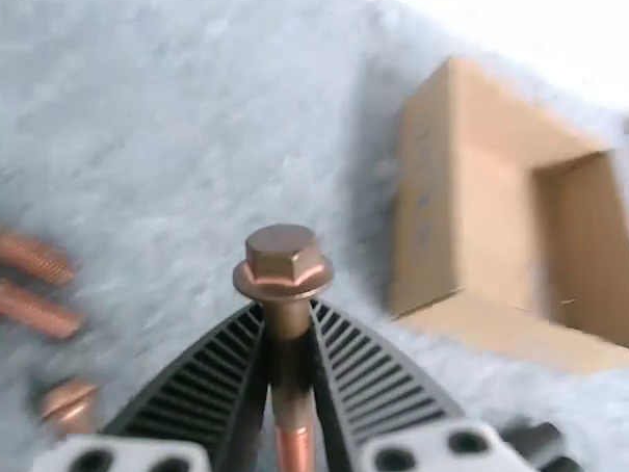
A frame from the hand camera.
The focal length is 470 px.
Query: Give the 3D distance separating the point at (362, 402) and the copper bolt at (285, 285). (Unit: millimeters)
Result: I get 29 mm.
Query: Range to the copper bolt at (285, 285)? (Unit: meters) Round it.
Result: 0.10 m.
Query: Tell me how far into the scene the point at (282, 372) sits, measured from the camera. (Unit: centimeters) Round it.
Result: Looks like 12 cm.
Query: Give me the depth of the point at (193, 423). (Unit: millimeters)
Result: Estimated at 86 mm.
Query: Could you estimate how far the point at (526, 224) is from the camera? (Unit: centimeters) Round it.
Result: Roughly 34 cm from the viewpoint.
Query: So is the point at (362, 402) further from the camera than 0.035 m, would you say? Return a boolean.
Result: true
